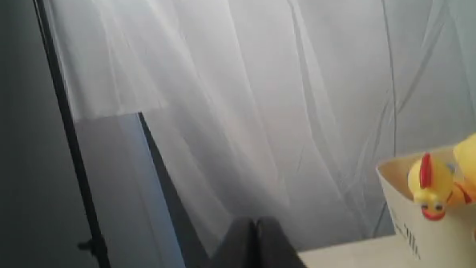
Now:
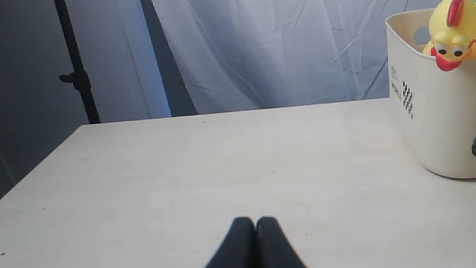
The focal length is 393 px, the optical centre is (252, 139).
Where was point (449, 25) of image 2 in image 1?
[422, 187]
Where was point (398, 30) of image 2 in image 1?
[390, 174]
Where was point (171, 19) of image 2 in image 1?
[184, 177]
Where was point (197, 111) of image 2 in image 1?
hidden
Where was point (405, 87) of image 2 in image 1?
[407, 229]
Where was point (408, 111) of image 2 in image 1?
[415, 251]
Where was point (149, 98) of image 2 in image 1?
[163, 253]
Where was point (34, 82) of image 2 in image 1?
[53, 248]
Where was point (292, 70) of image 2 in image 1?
[300, 213]
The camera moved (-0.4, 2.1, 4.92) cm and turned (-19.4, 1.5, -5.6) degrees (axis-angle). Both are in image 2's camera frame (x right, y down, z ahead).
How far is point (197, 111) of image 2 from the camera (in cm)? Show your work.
Match in image 1: hidden, so can't triangulate
Depth ≈ 103.9 cm
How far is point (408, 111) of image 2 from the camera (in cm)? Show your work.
Match in image 1: (415, 251)
Lens distortion: small
Without the rotation = (415, 251) rotated by (19.4, -1.5, 5.6) degrees = (392, 129)
Parallax in y = 129 - 111 = 18 px
Pixels from centre = 129 - 139 = -10 px
Depth = (focal length * move down - pixels from centre * move ahead) / parallax = (393 * 2.1 - (-10) * 4.92) / 18 = (825.3 - (-49.2)) / 18 = 874.5 / 18 = 48.6 cm
